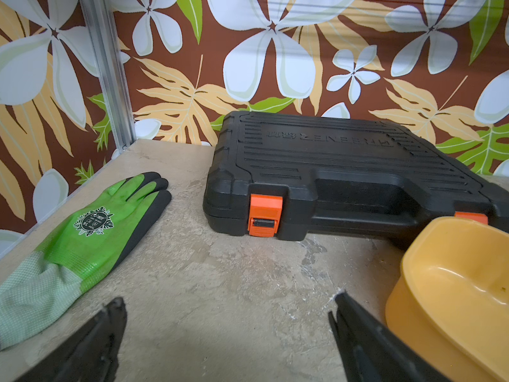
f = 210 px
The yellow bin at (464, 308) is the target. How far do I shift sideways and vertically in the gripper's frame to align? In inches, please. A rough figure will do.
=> Shift 9 inches right and 5 inches down.
